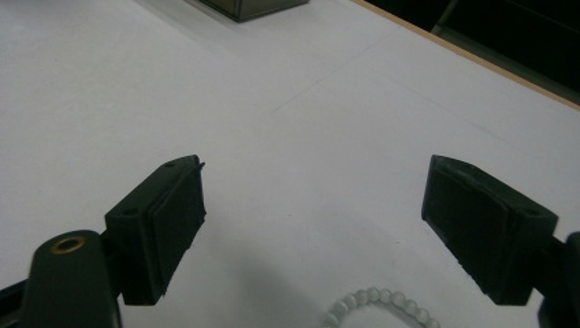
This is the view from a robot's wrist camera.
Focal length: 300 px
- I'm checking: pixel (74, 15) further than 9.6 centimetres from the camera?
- Yes
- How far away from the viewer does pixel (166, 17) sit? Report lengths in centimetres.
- 26.0 centimetres
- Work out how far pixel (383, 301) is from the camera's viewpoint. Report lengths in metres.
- 0.137 metres
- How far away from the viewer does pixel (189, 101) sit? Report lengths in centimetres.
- 19.4 centimetres
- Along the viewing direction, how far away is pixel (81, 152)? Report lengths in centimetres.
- 15.0 centimetres
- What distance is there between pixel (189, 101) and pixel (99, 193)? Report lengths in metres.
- 0.082 metres
